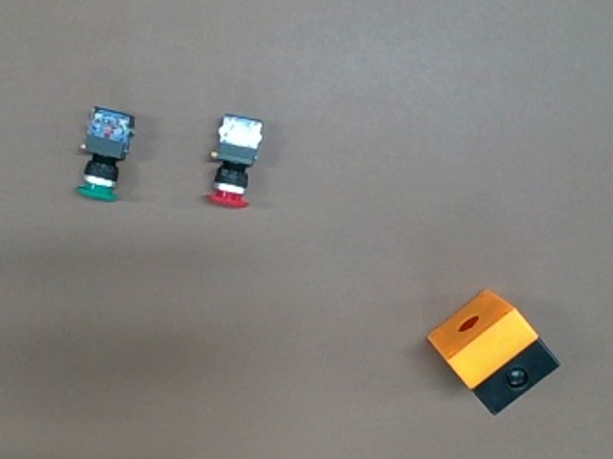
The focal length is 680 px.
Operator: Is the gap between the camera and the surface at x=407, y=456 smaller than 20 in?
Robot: No
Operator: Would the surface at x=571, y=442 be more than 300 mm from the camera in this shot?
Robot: Yes
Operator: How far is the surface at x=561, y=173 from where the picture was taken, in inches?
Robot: 25.0 in
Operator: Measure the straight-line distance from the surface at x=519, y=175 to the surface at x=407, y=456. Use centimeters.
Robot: 28.9 cm
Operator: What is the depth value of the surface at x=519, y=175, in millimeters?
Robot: 632 mm
